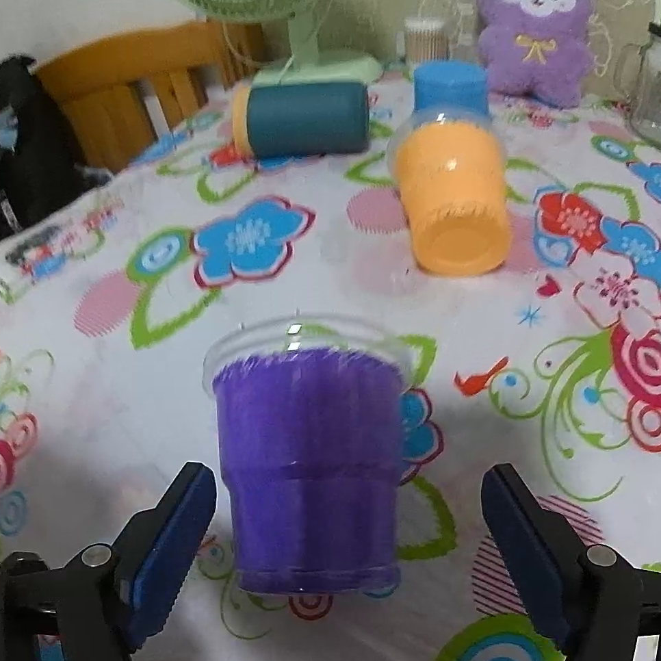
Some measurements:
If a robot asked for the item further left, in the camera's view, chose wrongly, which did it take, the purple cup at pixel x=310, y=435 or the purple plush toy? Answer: the purple plush toy
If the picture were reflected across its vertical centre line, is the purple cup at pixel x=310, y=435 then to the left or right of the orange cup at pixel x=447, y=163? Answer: right
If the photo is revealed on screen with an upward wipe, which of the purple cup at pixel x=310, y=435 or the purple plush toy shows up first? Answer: the purple cup
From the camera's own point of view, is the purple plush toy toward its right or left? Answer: right
